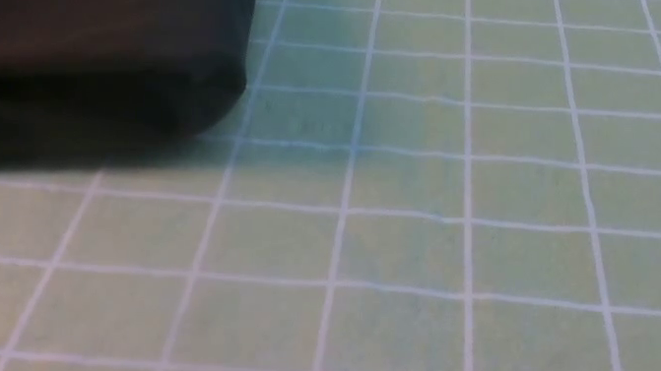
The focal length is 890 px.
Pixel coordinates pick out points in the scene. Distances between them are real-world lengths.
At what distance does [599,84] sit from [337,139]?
4.94 inches

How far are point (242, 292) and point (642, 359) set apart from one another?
5.14 inches

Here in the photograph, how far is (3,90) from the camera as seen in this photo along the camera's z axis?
1.087ft

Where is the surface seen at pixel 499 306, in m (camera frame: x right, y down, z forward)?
(0.056, 0.040, 0.292)

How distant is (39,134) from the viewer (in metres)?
0.341

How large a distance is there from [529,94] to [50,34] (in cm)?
19.5

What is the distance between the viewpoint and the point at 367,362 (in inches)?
10.85

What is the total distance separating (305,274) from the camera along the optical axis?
0.305 m

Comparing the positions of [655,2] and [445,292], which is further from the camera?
[655,2]

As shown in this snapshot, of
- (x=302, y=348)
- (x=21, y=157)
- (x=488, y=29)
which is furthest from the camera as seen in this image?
(x=488, y=29)

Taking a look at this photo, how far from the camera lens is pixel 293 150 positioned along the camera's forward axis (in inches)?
14.08

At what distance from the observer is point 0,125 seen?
0.337 m

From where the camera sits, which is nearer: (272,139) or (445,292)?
(445,292)

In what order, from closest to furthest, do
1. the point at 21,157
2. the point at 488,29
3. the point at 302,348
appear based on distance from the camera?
the point at 302,348 < the point at 21,157 < the point at 488,29

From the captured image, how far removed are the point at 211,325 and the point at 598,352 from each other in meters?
0.123

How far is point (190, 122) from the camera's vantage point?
0.339 metres

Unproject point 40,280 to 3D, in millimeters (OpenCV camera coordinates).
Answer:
(-93, 31, 305)

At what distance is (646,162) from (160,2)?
0.201 m

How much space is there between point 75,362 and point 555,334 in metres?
0.148

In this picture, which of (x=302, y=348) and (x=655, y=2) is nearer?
(x=302, y=348)

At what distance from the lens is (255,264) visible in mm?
309

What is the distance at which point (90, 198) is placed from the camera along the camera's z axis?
1.104ft

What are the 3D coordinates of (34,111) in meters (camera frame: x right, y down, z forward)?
(-0.105, -0.027, 0.335)
